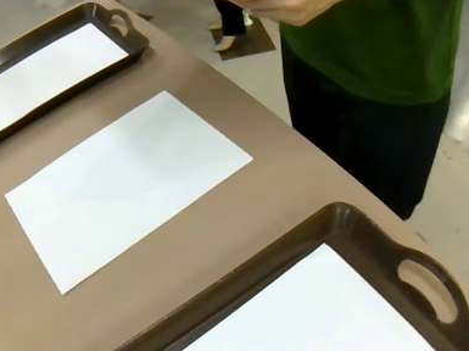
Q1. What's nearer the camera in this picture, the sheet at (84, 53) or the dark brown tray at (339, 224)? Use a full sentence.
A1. Between the sheet at (84, 53) and the dark brown tray at (339, 224), the lens is nearest to the dark brown tray.

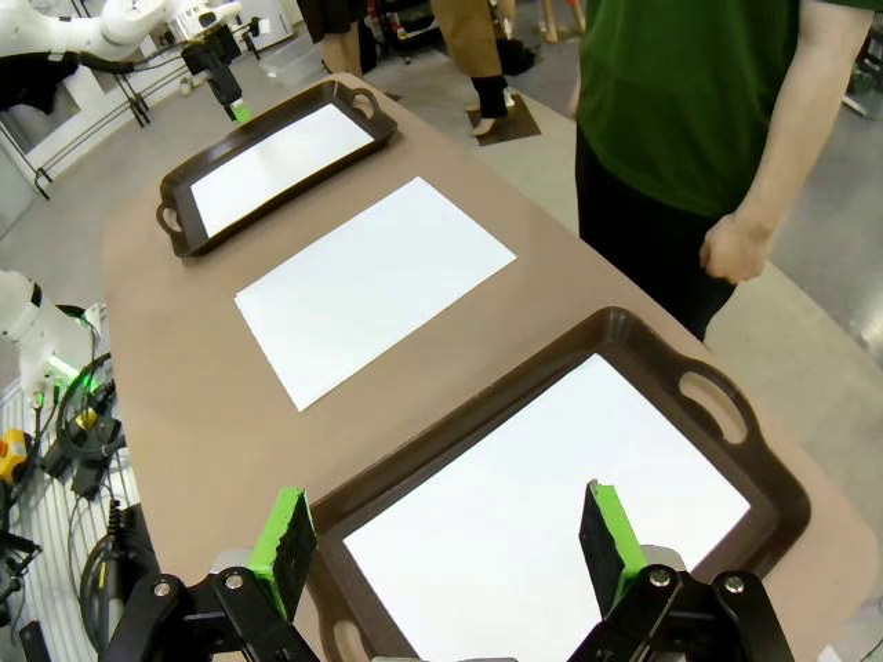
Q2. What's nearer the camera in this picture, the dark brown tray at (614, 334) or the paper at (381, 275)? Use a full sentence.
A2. Between the dark brown tray at (614, 334) and the paper at (381, 275), the lens is nearest to the dark brown tray.

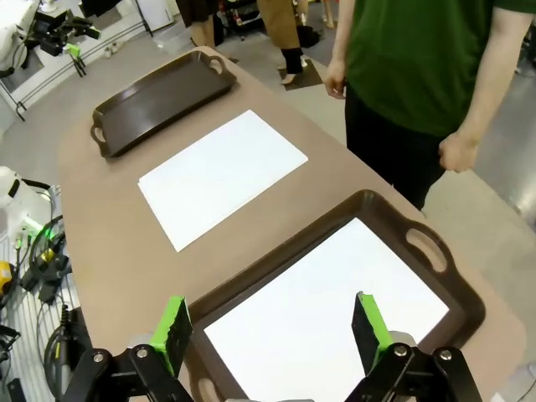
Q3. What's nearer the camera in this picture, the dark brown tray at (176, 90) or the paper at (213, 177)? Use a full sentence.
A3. Between the dark brown tray at (176, 90) and the paper at (213, 177), the lens is nearest to the paper.

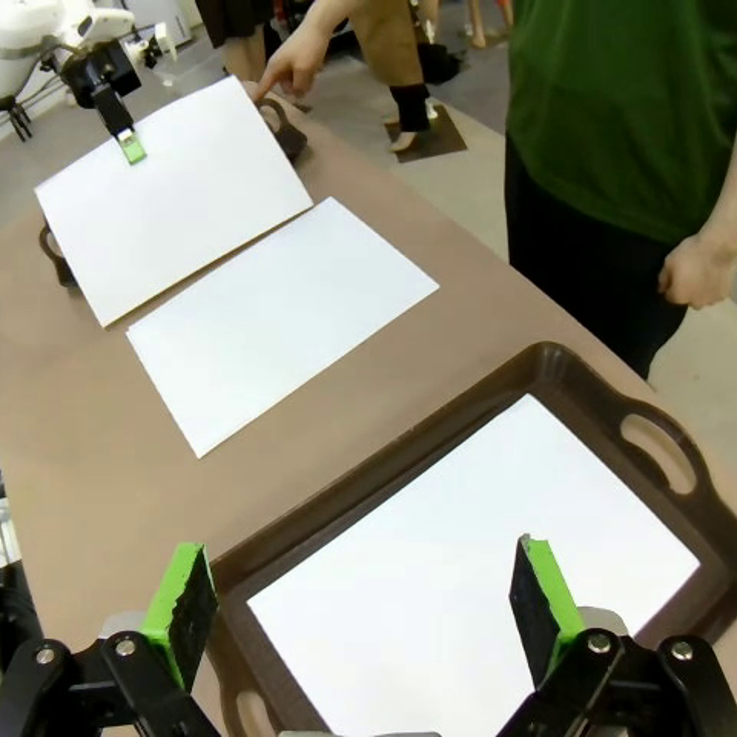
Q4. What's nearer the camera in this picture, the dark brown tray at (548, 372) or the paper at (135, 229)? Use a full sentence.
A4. Between the dark brown tray at (548, 372) and the paper at (135, 229), the lens is nearest to the dark brown tray.

